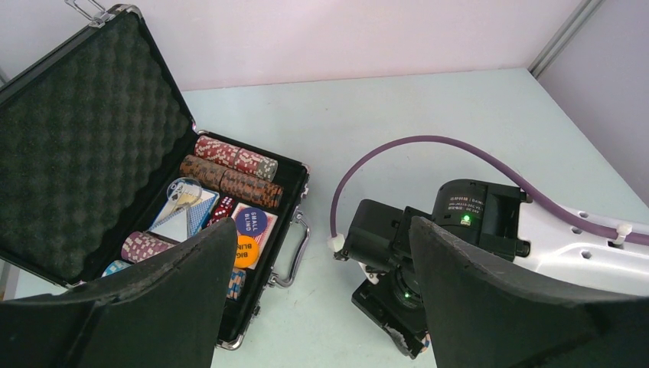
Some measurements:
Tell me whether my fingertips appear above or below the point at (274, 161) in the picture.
Below.
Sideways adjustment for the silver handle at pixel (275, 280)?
Left: 6.8 cm.
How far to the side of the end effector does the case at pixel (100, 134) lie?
Left: 27.3 cm.
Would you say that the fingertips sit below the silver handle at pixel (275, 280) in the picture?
No.
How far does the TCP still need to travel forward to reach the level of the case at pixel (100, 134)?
22.0 cm.
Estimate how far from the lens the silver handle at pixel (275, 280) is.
45.9 cm.
